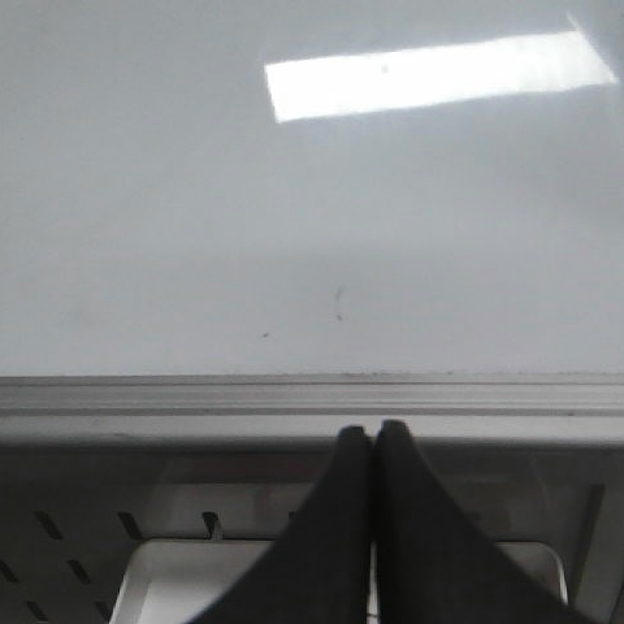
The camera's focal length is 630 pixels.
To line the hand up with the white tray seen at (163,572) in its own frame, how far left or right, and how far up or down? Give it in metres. You'd move 0.098 m to the left and 0.155 m down.
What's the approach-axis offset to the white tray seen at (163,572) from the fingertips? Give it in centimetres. 13.9 cm in the pointing direction.
